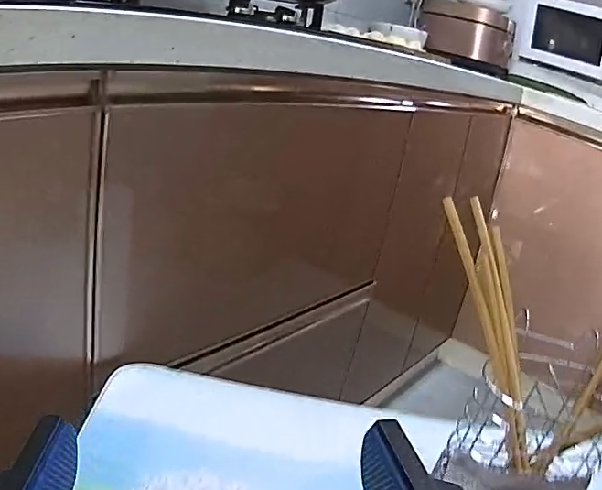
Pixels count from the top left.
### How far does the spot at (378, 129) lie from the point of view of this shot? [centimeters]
About 80.5 centimeters.

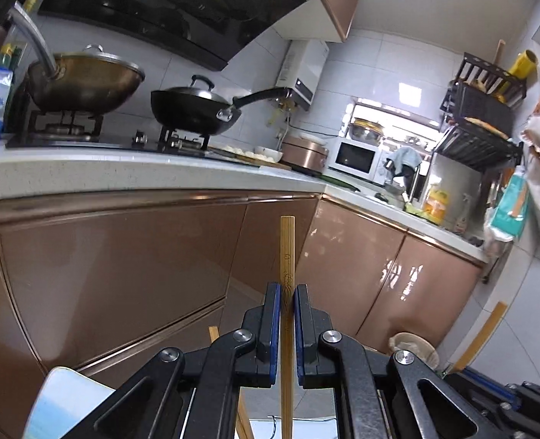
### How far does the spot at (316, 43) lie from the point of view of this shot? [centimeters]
About 124.6 centimeters.

